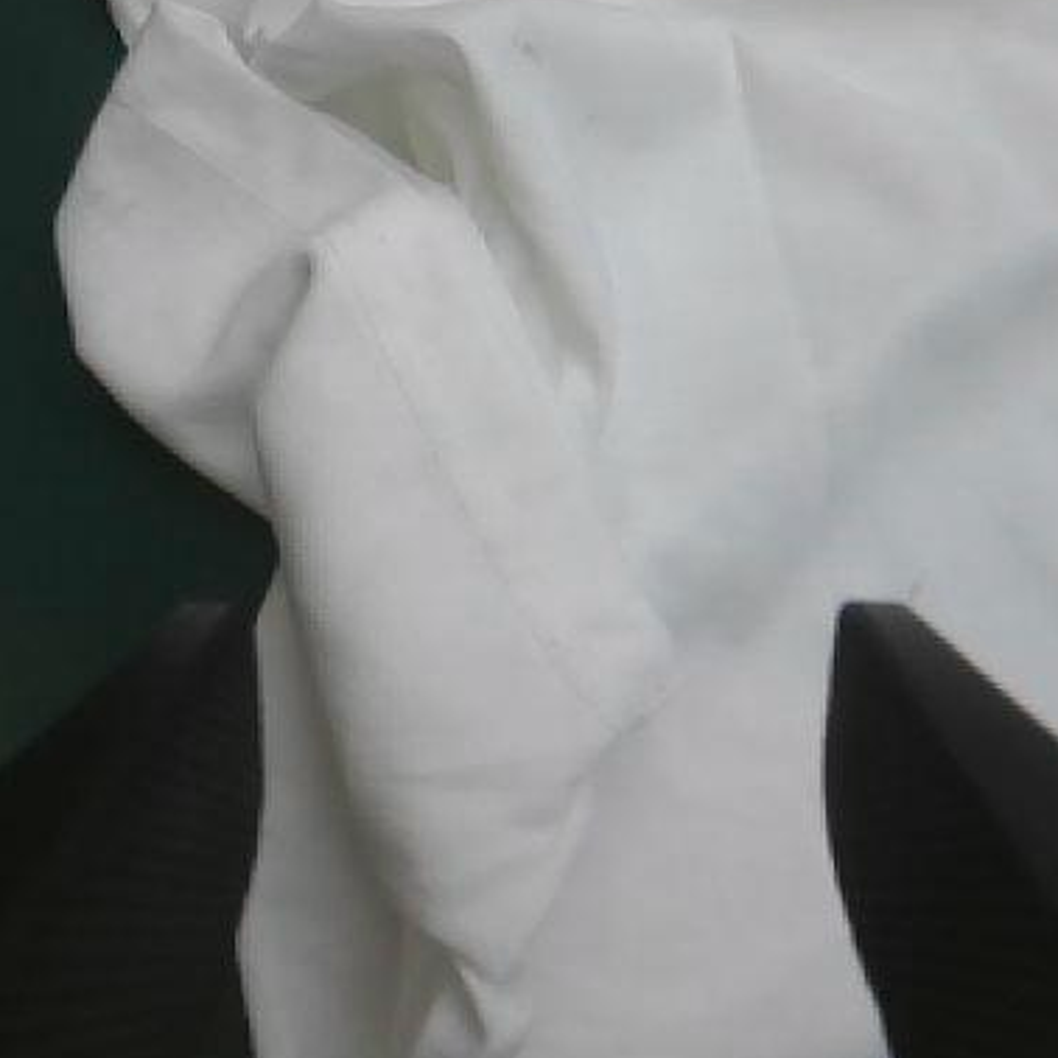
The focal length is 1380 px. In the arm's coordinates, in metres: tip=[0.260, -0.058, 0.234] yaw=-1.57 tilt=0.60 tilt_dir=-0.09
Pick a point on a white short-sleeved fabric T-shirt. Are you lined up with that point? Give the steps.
White short-sleeved fabric T-shirt: at (687, 194)
Going straight down, the gripper lands at: (515, 687)
Gap right in the image ≈ 0.041 m
Gap up in the image ≈ 0.102 m
Image right, in the arm's axes = (cos(yaw), sin(yaw)) = (cos(-1.57), sin(-1.57)) = (0.001, -1.000)
Image up, in the arm's axes = (-sin(yaw), cos(yaw)) = (1.000, 0.001)
Move = gap right × image right + gap up × image up = 0.041 × (0.001, -1.000) + 0.102 × (1.000, 0.001) = (0.102, -0.041) m
Goal = tip + move = (0.260, -0.058) + (0.102, -0.041) = (0.362, -0.099) m
Length of the move = √(0.102² + (-0.041)²) = 0.110 m
Lined up (within 0.02 m)? 0.110 ≥ 0.02, so no
